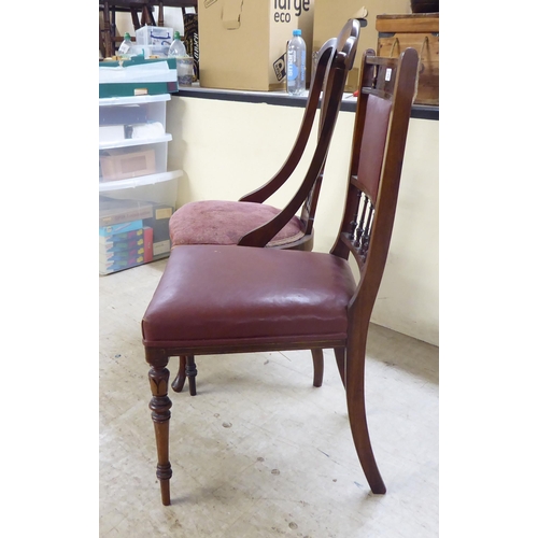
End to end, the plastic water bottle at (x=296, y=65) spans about 0.7 ft.
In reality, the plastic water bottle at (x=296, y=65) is 0.2 ft wide.
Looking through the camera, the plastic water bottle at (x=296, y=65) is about 8.3 ft away.
